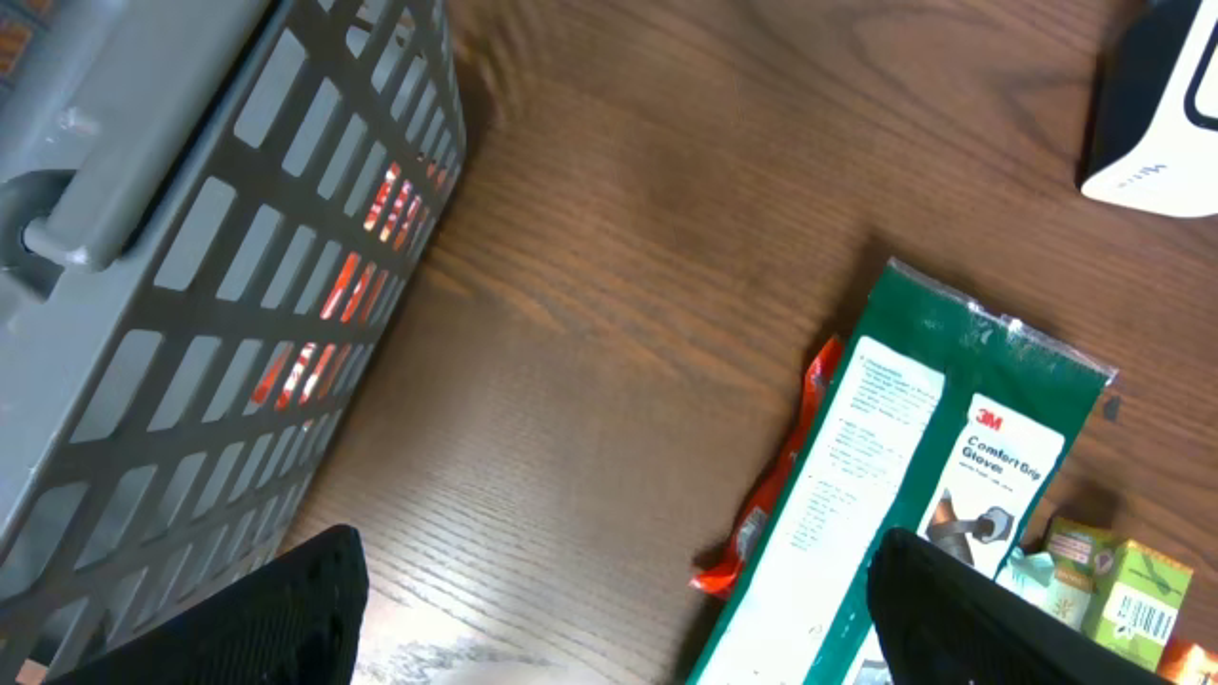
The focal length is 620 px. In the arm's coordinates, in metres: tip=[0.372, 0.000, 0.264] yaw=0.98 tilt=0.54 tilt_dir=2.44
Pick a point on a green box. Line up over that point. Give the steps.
Green box: pixel (1144, 583)
Going straight down, the gripper lands at: (578, 438)
Gap right in the picture: about 0.296 m
Gap up in the picture: about -0.069 m
Picture right, in the arm's axes = (cos(yaw), sin(yaw)) = (cos(0.98), sin(0.98)) = (0.557, 0.830)
Picture up, in the arm's axes = (-sin(yaw), cos(yaw)) = (-0.830, 0.557)
Move = gap right * picture right + gap up * picture up = 0.296 * (0.557, 0.830) + (-0.069) * (-0.830, 0.557) = (0.222, 0.207) m
Target = tip + move = (0.372, 0.000) + (0.222, 0.207) = (0.594, 0.207) m
Length of the move = sqrt(0.222^2 + 0.207^2) = 0.304 m
Lined up before moving (within 0.02 m)? 0.304 >= 0.02, so no
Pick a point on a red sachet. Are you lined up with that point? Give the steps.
Red sachet: pixel (712, 581)
Going straight down, the gripper lands at: (578, 438)
Gap right in the picture: about 0.079 m
Gap up in the picture: about -0.080 m
Picture right, in the arm's axes = (cos(yaw), sin(yaw)) = (cos(0.98), sin(0.98)) = (0.557, 0.830)
Picture up, in the arm's axes = (-sin(yaw), cos(yaw)) = (-0.830, 0.557)
Move = gap right * picture right + gap up * picture up = 0.079 * (0.557, 0.830) + (-0.080) * (-0.830, 0.557) = (0.110, 0.021) m
Target = tip + move = (0.372, 0.000) + (0.110, 0.021) = (0.482, 0.021) m
Length of the move = sqrt(0.110^2 + 0.021^2) = 0.112 m
Lined up (within 0.02 m)? 0.112 >= 0.02, so no
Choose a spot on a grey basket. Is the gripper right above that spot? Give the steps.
Grey basket: pixel (187, 345)
Going straight down, the gripper lands at: (578, 438)
Gap right in the picture: about -0.097 m
Gap up in the picture: about 0.036 m
Picture right, in the arm's axes = (cos(yaw), sin(yaw)) = (cos(0.98), sin(0.98)) = (0.557, 0.830)
Picture up, in the arm's axes = (-sin(yaw), cos(yaw)) = (-0.830, 0.557)
Move = gap right * picture right + gap up * picture up = -0.097 * (0.557, 0.830) + 0.036 * (-0.830, 0.557) = (-0.084, -0.060) m
Target = tip + move = (0.372, 0.000) + (-0.084, -0.060) = (0.288, -0.060) m
Length of the move = sqrt((-0.084)^2 + (-0.060)^2) = 0.103 m
Lined up (within 0.02 m)? 0.103 >= 0.02, so no
